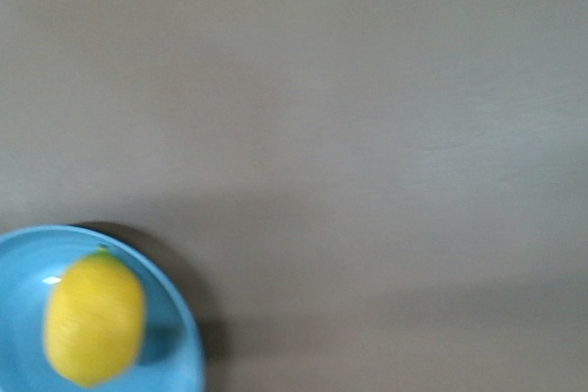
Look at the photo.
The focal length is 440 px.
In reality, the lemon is 7.4 cm wide.
